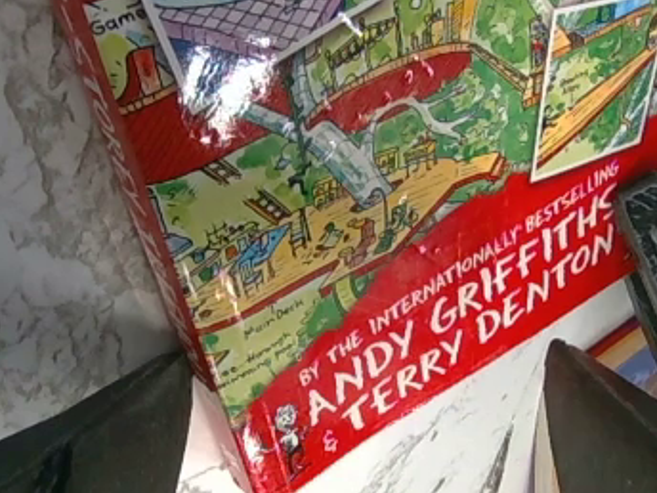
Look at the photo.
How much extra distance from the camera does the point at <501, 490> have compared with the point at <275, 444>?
0.125 metres farther.

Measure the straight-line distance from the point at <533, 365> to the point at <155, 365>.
That's roughly 0.158 metres.

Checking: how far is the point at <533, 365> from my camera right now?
About 0.252 metres.

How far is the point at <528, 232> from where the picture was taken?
That's 0.169 metres.

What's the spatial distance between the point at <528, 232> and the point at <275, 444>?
Estimated: 0.073 metres.

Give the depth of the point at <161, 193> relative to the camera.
Looks like 0.111 metres.

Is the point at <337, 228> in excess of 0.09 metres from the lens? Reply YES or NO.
YES

